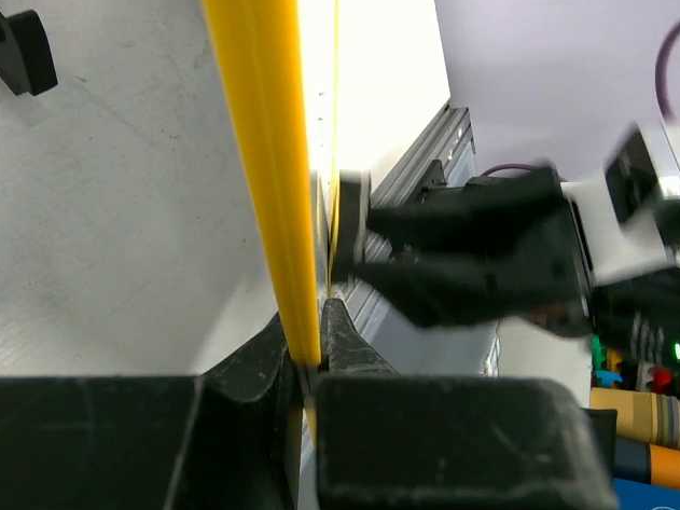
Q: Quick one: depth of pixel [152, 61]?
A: 242mm.
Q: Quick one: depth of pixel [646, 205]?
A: 203mm.
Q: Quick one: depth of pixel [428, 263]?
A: 234mm.
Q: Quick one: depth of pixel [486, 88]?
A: 741mm.
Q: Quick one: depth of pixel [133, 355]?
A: 235mm.
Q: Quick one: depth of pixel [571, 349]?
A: 2784mm.
